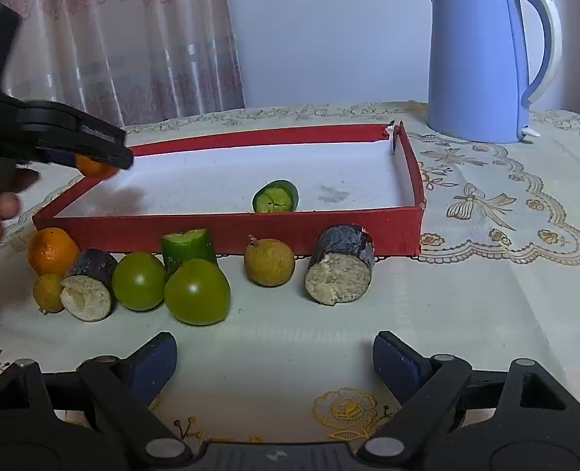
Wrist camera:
Give the depth of the embroidered cloth at column 504, row 226 relative to the camera. [cm] A rough figure will do. Say it as you would aloud.
=> Twenty-five centimetres
how far away is the yellowish fruit at column 269, row 262 from the camera in this shot
[cm] A rough figure will do. Say it as you would aloud.
=> Twenty-one centimetres
What's the depth to the blue electric kettle at column 484, row 61, in cm? A rough figure will do. Say it as you would aloud.
=> Thirty-nine centimetres
farther from camera: the spot at pixel column 89, row 453 than the spot at pixel column 289, row 332? Answer yes or no.
=> No
